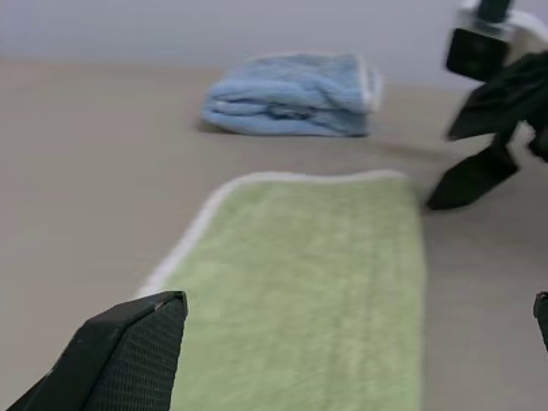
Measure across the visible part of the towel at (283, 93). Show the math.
Real size ≈ 15.2 cm
Edge pixels: (209, 92), (380, 95)
Size in pixels = √((380 − 209)² + (95 − 92)²) = 171 px
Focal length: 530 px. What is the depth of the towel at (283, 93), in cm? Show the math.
Depth = focal length × real size / size in pixels = 530 × 15.2 / 171 = 47.1 cm
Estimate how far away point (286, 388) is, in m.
0.200
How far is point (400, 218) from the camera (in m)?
0.335
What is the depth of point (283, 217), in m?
0.321
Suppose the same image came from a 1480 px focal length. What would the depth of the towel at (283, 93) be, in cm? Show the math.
Depth = focal length × real size / size in pixels = 1480 × 15.2 / 171 = 131.6 cm
